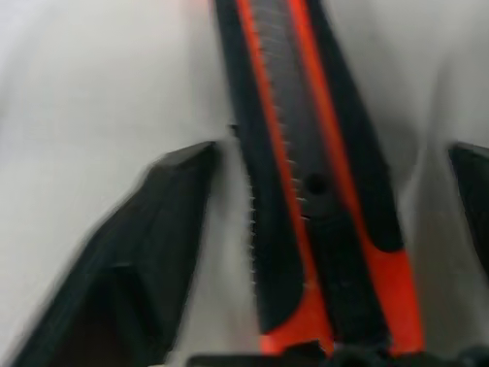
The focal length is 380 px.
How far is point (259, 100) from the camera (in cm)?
9.1
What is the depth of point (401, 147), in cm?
10.4
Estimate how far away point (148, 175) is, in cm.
7.8
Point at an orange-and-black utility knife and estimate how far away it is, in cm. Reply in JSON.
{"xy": [334, 275], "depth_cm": 7.9}
